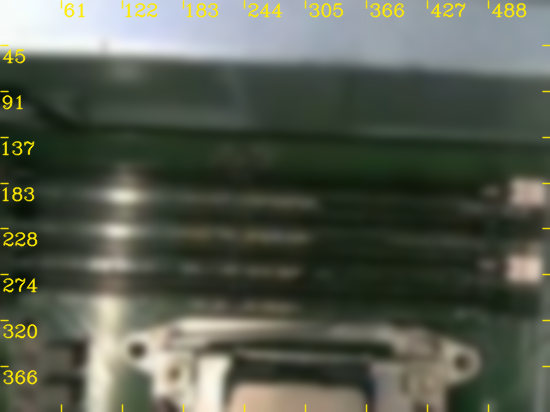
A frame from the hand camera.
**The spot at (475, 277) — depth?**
~0.210 m

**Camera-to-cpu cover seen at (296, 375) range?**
~0.211 m

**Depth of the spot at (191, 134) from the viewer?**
~0.212 m

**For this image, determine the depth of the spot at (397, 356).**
~0.210 m

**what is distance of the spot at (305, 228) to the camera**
~0.214 m

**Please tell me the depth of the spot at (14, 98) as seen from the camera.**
~0.195 m

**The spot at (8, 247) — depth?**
~0.211 m

